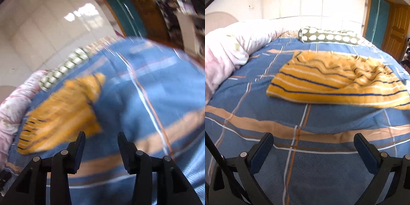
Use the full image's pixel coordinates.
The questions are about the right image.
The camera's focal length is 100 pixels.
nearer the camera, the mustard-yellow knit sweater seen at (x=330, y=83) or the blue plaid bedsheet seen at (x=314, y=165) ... blue plaid bedsheet
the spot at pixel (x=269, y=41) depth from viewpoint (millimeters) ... 538
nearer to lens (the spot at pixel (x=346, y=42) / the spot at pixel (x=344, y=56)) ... spot at pixel (x=344, y=56)
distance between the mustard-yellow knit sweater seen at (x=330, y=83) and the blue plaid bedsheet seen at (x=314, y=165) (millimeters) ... 176
